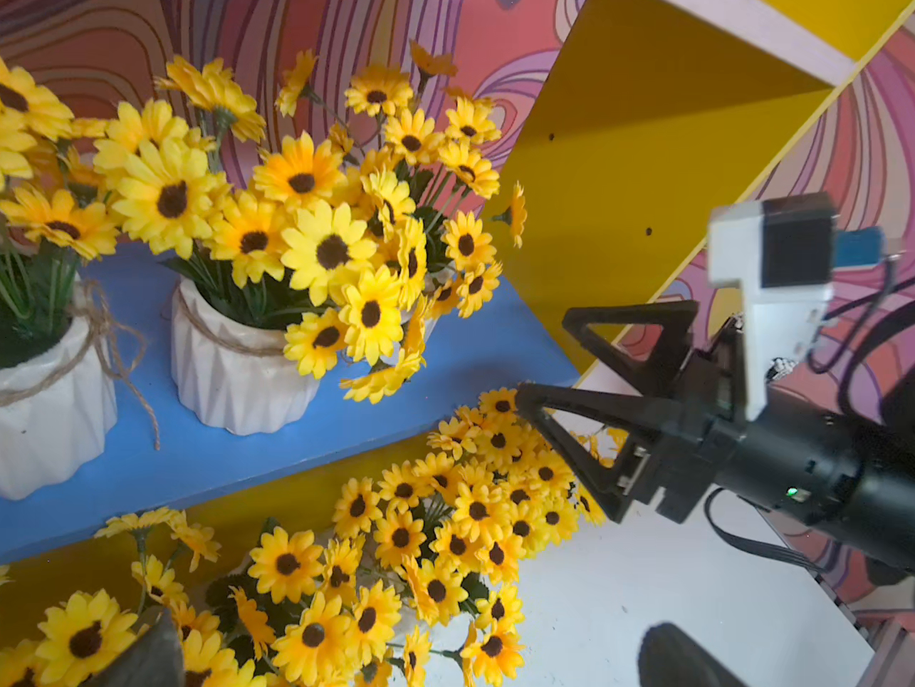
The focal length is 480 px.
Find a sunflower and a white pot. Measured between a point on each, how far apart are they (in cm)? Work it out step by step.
Sunflower: at (288, 568), depth: about 25.1 cm
White pot: at (246, 393), depth: about 26.1 cm
Difference in the image plane: about 9.0 cm
Depth difference = 26.1 - 25.1 = 1.0 cm
Straight-line distance = sqrt(difference in the image plane^2 + depth difference^2) = sqrt(9.0^2 + 1.0^2) = 9.1 cm
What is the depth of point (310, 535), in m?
0.258
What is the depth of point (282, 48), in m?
0.488
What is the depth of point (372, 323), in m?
0.210
